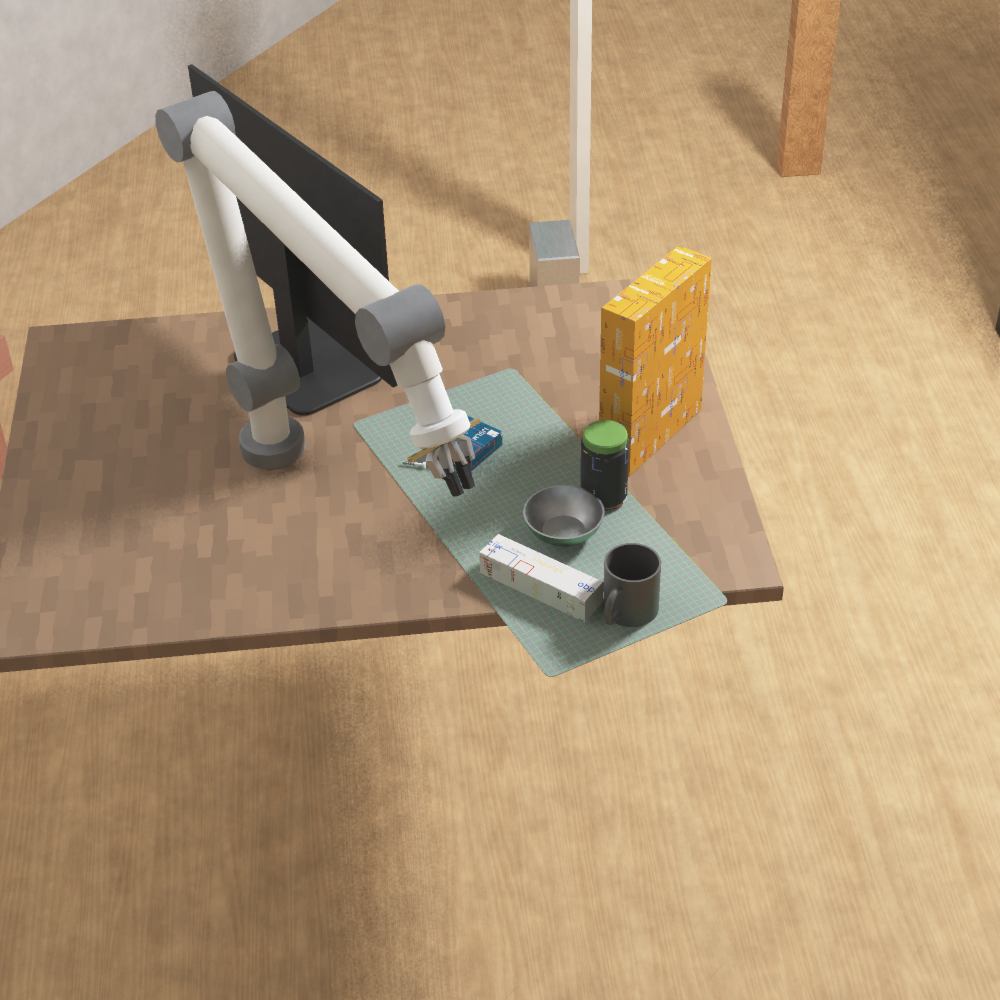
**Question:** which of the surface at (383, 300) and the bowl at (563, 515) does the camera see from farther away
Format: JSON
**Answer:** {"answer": "bowl at (563, 515)"}

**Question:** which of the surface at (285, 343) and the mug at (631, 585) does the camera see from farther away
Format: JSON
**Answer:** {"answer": "surface at (285, 343)"}

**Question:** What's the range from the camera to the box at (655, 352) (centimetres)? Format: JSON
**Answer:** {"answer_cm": 246}

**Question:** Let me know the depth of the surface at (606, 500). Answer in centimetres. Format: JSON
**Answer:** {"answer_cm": 248}

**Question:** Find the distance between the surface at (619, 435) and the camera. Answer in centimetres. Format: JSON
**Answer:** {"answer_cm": 243}

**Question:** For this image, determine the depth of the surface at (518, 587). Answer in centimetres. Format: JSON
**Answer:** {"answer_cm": 237}

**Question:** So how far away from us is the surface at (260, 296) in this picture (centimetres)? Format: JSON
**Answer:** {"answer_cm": 246}

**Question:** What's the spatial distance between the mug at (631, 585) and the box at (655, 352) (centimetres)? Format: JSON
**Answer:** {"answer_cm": 38}

